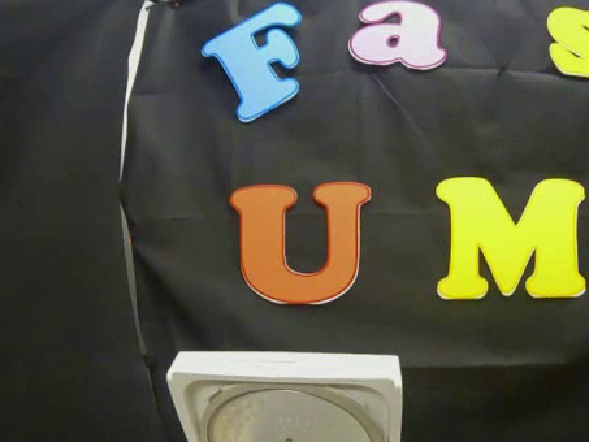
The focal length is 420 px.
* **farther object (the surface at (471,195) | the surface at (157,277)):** surface at (157,277)
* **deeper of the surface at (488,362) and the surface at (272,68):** surface at (272,68)
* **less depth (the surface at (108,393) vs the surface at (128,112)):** surface at (108,393)
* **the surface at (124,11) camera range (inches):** 38.1
